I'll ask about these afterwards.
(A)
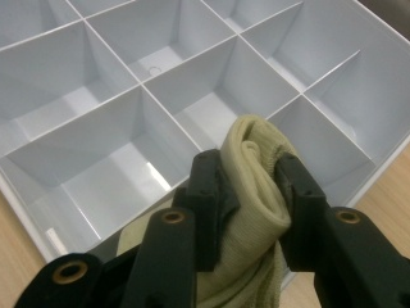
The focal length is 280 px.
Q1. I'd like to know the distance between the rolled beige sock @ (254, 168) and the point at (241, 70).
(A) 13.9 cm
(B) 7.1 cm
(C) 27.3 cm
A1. (A)

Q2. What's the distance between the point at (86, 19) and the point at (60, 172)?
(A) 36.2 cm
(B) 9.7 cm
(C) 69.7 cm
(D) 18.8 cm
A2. (B)

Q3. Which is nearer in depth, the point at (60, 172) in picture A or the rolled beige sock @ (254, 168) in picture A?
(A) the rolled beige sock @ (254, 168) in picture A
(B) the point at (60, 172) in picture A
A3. (A)

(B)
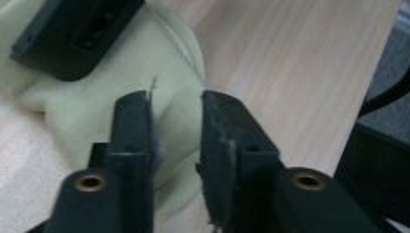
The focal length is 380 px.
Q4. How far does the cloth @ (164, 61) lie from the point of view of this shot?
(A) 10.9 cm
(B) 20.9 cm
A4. (A)

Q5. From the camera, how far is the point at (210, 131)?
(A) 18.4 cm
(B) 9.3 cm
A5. (B)

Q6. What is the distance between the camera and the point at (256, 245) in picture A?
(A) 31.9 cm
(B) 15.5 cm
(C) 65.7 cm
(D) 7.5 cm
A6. (D)

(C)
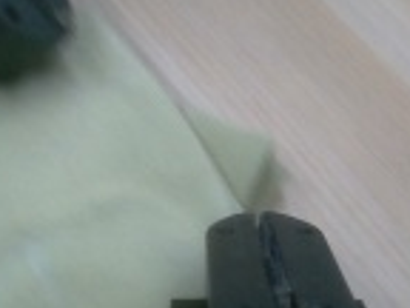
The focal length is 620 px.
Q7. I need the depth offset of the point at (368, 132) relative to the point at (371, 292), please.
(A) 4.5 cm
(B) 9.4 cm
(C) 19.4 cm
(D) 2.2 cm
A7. (D)

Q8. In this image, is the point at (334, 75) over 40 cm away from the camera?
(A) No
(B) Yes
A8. (A)

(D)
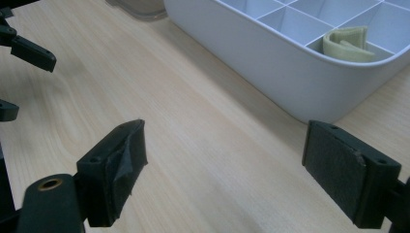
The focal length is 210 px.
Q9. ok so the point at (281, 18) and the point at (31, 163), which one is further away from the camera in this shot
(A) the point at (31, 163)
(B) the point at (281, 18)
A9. (B)

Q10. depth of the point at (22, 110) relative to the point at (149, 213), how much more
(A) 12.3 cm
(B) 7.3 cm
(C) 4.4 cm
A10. (B)

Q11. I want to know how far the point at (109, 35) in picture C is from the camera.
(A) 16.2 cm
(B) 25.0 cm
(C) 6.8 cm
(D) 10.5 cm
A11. (A)

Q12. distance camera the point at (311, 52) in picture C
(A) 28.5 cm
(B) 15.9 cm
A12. (B)

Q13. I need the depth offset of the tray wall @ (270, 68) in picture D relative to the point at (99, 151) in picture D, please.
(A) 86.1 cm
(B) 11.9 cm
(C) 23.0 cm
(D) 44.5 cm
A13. (B)

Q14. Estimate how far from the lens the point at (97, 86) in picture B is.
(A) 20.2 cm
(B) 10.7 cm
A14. (B)

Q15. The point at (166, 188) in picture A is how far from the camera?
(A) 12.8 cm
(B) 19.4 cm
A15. (B)

